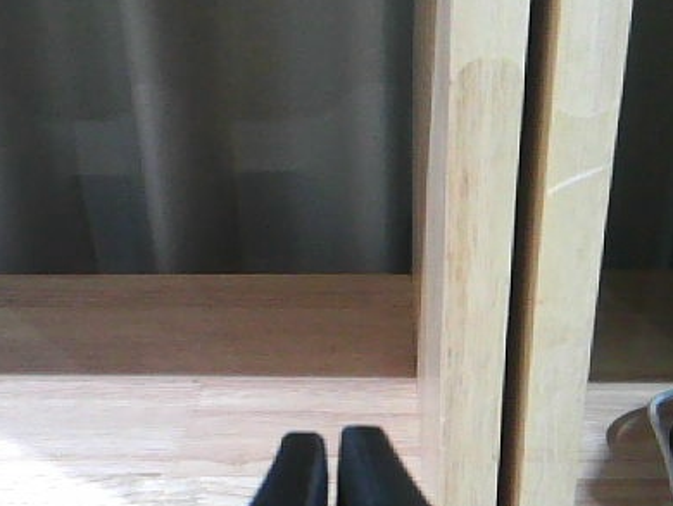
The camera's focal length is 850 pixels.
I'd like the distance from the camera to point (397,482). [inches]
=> 3.8 in
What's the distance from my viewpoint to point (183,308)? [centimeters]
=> 53.3 cm
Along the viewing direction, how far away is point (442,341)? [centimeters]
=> 23.8 cm
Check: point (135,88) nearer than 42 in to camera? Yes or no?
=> yes
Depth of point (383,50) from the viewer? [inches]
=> 22.6 in
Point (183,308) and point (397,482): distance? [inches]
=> 17.6 in
